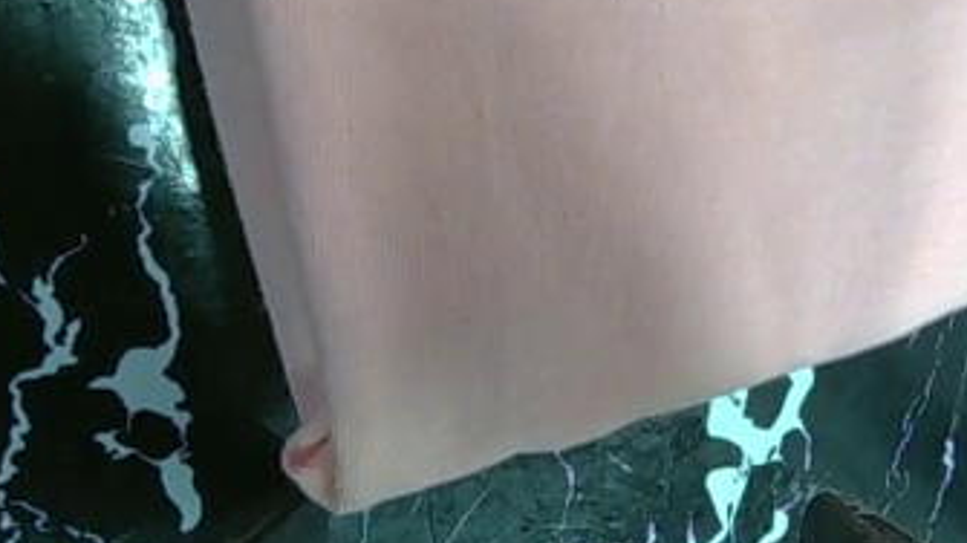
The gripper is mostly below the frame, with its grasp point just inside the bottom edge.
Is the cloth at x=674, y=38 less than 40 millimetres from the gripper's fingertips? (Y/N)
N.
